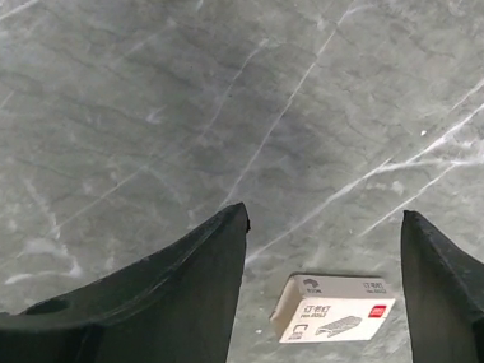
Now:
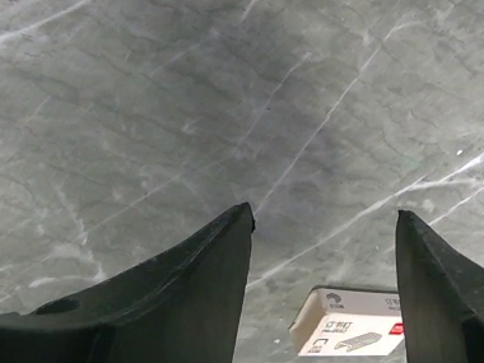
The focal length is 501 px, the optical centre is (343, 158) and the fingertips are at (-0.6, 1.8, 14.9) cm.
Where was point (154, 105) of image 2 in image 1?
[118, 95]
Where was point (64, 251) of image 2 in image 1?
[38, 246]
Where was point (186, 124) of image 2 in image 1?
[151, 113]
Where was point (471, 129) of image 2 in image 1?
[433, 109]
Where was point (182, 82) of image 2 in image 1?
[144, 72]
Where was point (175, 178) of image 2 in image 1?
[143, 168]
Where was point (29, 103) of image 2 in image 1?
out of view
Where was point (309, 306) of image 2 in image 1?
[287, 293]
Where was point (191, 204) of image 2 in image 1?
[162, 194]
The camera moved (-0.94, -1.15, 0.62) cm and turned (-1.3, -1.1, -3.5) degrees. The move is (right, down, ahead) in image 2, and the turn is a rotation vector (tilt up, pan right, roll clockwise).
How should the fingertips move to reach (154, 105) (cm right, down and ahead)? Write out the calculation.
In image 1: (118, 95)
Lens distortion: small
With the camera's turn undone = (118, 95) rotated by (1.3, 1.1, 3.5) degrees = (133, 71)
Disparity in y = 71 - 105 = -34 px
Pixels from centre = 71 - 158 = -87 px
Depth = (focal length * move down - pixels from centre * move ahead) / disparity = (501 * (-1.15) - (-87) * 0.62) / (-34) = (-576.15 - (-53.94)) / (-34) = -522.21 / (-34) = 15.4 cm
Right of the camera = (x - centre x) * depth / focal length = (154 - 343) * 15.4 / 501 = -5.8 cm
Down from the camera = (y - centre y) * depth / focal length = (105 - 158) * 15.4 / 501 = -1.6 cm
From the fingertips = (right, down, depth) - fingertips = (-5.8, -1.6, 15.4) - (-0.6, 1.8, 14.9) = (-5.2, -3.4, 0.5) cm
Would closing now pinch that exact spot? no
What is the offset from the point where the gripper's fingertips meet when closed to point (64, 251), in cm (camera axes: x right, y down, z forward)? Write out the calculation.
In image 1: (38, 246)
Lens distortion: small
With the camera's turn undone = (38, 246) rotated by (1.3, 1.1, 3.5) degrees = (48, 215)
Disparity in y = 215 - 251 = -36 px
Pixels from centre = 215 - 158 = 57 px
Depth = (focal length * move down - pixels from centre * move ahead) / disparity = (501 * (-1.15) - 57 * 0.62) / (-36) = (-576.15 - 35.34) / (-36) = -611.49 / (-36) = 17.0 cm
Right of the camera = (x - centre x) * depth / focal length = (64 - 343) * 17.0 / 501 = -9.5 cm
Down from the camera = (y - centre y) * depth / focal length = (251 - 158) * 17.0 / 501 = 3.2 cm
From the fingertips = (right, down, depth) - fingertips = (-9.5, 3.2, 17.0) - (-0.6, 1.8, 14.9) = (-8.9, 1.4, 2.1) cm
Would closing now pinch that exact spot? no
